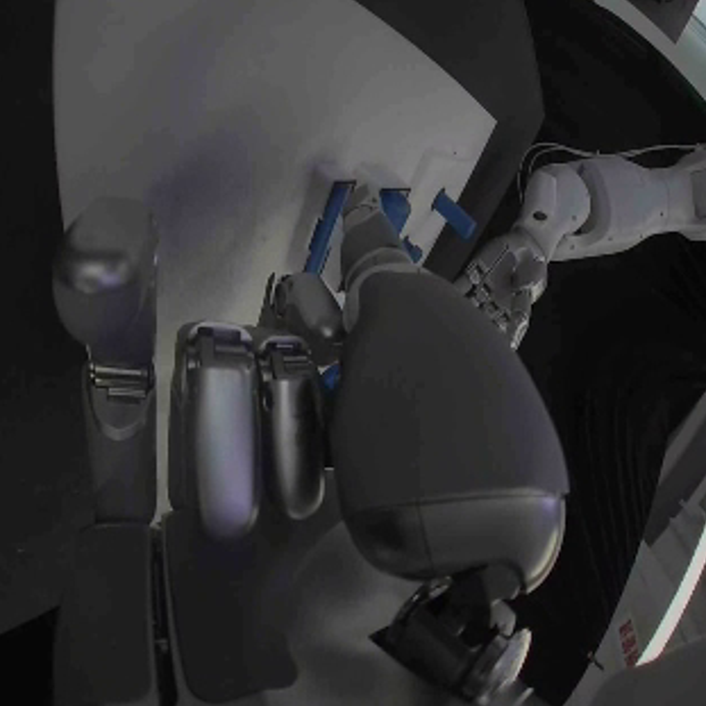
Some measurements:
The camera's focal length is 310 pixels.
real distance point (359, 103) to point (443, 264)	42.2 cm
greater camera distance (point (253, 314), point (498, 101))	point (498, 101)
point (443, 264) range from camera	52.5 cm
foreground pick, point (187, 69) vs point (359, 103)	point (187, 69)
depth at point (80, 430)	14.4 cm
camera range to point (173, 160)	8.6 cm
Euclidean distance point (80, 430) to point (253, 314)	13.1 cm
